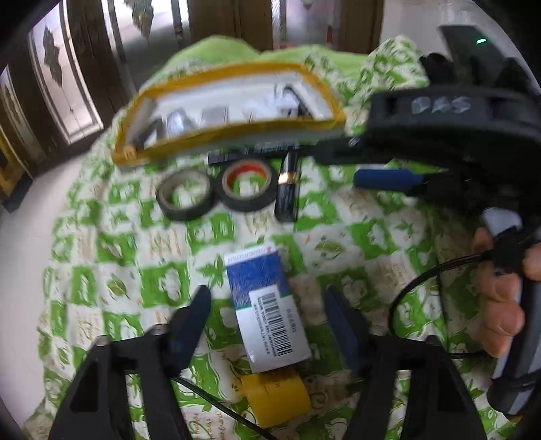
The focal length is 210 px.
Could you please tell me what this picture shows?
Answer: It shows a dark gripper above a table with a green-and-white leafy cloth, on which there are rolls of tape, a tray and a few other small items.
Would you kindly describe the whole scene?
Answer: A surface is covered with a white cloth printed with green leaves, and a yellow-edged tray with some items in it sits towards the back. In front of the tray are two dark rolls of tape and a slim black object, with a blue-and-white item bearing a barcode and a yellow object nearer the camera. Dark gripper parts come in from the bottom, and a hand holds a black device at the right.
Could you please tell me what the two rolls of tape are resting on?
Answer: The two rolls of tape are resting on the patterned cloth.
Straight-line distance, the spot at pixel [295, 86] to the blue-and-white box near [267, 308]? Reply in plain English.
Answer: Roughly 363 mm in a straight line.
